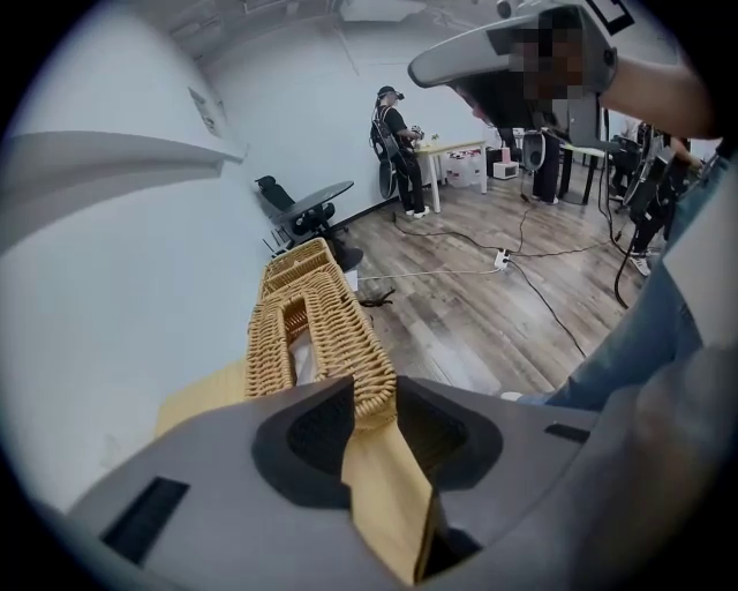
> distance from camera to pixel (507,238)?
I'd estimate 1.32 m.
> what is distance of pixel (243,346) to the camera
The depth is 0.73 m.
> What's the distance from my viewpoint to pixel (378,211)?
About 2.57 m.
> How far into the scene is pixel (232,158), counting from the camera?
1.22 m, roughly.
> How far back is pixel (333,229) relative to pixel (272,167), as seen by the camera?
by 0.80 m
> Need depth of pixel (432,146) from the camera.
Somewhere near 1.69 m.
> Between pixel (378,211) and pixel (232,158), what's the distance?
About 2.06 m apart.
